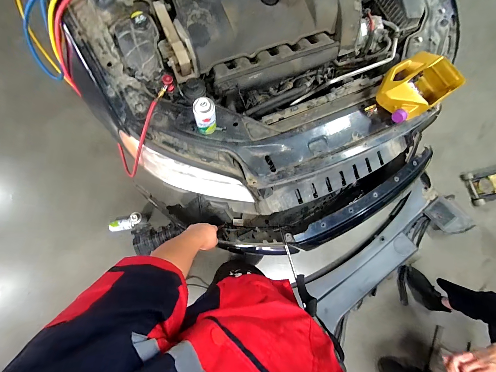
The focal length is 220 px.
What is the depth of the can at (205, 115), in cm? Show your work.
Edge pixels: (203, 96), (205, 134)
True size ≈ 12.2 cm
Size in pixels = √((205 - 203)² + (134 - 96)²) = 38 px
Distance = focal length × true size / size in pixels = 220 × 12.2 / 38 = 70.6 cm
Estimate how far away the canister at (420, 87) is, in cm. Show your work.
Edge pixels: (384, 109), (448, 59)
True size ≈ 31.9 cm
Size in pixels = √((448 - 384)² + (109 - 59)²) = 81 px
Distance = focal length × true size / size in pixels = 220 × 31.9 / 81 = 86.6 cm
